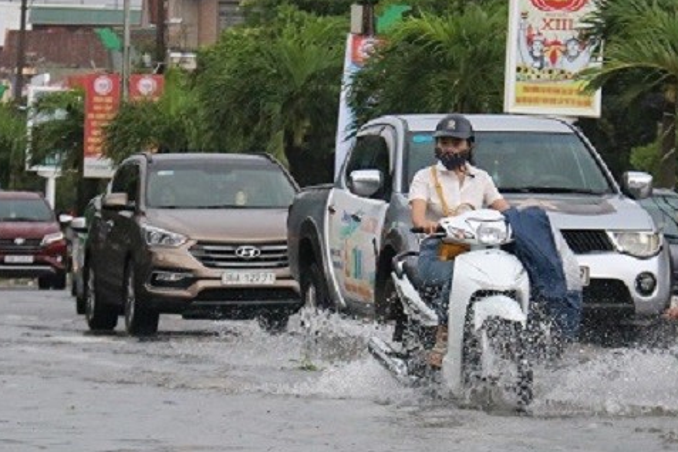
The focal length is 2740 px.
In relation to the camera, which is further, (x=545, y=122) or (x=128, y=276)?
(x=128, y=276)

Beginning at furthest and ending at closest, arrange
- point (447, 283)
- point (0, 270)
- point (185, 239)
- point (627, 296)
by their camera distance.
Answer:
point (0, 270) > point (185, 239) > point (627, 296) > point (447, 283)

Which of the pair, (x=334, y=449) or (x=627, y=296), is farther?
(x=627, y=296)

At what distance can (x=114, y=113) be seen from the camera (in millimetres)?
65522

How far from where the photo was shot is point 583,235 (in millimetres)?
18230

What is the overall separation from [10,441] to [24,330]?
1257 cm

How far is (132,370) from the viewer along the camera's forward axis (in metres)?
18.6

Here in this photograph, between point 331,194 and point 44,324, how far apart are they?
654 centimetres

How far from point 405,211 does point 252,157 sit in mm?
8000

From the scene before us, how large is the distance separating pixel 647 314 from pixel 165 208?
796 centimetres

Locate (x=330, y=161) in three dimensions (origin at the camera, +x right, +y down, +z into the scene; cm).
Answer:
(-15, -114, 4835)

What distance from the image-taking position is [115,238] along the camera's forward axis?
85.0 ft

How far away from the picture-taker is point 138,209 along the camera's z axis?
83.0 feet

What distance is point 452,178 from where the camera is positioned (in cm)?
1645

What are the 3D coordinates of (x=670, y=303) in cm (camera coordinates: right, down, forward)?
(222, 52, 1837)

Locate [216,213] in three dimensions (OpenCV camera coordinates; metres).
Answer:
(-1.12, -0.11, 25.09)

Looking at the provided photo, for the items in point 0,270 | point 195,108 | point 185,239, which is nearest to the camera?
point 185,239

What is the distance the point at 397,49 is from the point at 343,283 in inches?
695

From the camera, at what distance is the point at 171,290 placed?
79.5ft

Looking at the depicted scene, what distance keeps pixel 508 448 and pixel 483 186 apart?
4.25m

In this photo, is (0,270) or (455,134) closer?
(455,134)

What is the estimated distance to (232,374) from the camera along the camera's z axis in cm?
1806

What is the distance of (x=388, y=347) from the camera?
16128 millimetres
